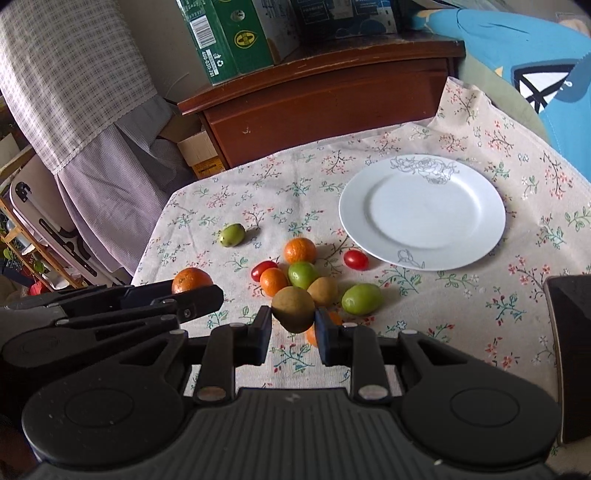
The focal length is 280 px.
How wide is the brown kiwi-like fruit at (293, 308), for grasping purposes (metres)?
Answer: 0.021 metres
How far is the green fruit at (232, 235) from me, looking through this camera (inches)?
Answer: 13.5 inches
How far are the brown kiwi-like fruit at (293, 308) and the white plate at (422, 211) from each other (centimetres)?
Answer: 23.0 centimetres
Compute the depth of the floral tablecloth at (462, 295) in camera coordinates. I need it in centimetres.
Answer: 21.5 centimetres
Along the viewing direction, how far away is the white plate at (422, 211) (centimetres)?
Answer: 29.4 centimetres
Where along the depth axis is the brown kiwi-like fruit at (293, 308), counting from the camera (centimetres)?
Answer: 13.8 centimetres
